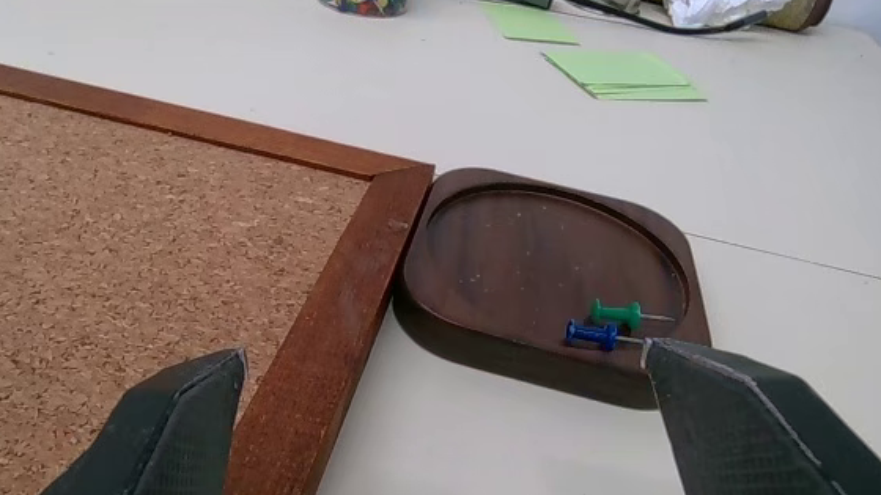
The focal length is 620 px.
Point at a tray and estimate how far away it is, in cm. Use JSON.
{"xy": [521, 261], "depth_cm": 19.3}
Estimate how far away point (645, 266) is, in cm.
19.9
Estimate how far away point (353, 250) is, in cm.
17.4
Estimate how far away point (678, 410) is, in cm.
9.3
